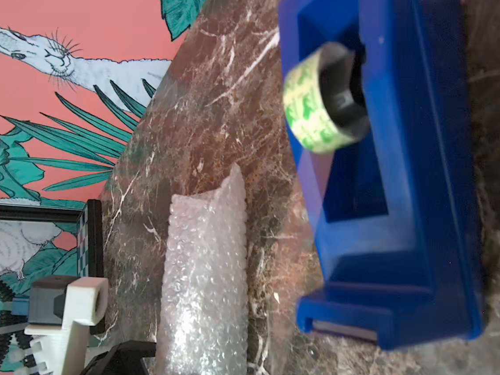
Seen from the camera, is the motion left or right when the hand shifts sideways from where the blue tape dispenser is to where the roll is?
left

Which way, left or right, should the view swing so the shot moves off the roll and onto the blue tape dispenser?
right

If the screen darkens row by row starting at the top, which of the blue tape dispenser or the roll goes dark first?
the roll

